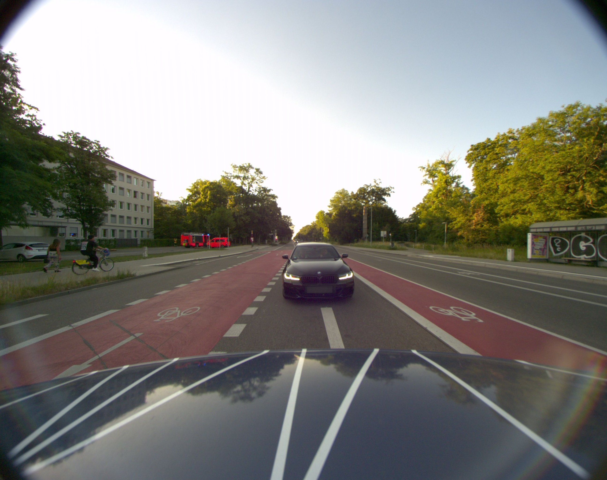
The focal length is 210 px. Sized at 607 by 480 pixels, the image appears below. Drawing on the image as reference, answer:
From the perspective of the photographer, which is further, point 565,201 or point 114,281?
point 565,201

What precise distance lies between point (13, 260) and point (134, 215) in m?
42.2

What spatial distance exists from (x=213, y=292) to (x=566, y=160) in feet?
105

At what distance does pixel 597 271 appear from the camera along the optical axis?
38.9 ft

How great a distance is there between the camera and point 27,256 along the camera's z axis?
15019 mm

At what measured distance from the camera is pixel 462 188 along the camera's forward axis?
164ft

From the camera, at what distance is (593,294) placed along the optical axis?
283 inches

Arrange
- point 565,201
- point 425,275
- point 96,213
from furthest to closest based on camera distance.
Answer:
point 96,213 > point 565,201 > point 425,275

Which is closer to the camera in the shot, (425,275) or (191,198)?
(425,275)

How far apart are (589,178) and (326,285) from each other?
32414 mm

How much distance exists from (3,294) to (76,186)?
115ft

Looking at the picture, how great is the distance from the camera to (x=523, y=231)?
2351 centimetres

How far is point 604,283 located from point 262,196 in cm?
5720

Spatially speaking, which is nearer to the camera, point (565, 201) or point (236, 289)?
point (236, 289)

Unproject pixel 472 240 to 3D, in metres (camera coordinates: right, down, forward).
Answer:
(23.19, -0.30, 29.48)

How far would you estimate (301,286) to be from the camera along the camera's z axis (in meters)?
4.95

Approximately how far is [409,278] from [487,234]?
28333 mm

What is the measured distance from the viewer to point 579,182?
839 inches

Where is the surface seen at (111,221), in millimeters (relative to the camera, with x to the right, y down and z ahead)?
(-41741, -4418, 46148)

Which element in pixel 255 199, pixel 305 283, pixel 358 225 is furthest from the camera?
pixel 358 225

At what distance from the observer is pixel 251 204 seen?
5240 centimetres

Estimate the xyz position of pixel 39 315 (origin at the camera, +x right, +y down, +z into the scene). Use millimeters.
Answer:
(-6510, 1784, 5233)

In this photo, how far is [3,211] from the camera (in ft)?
42.5
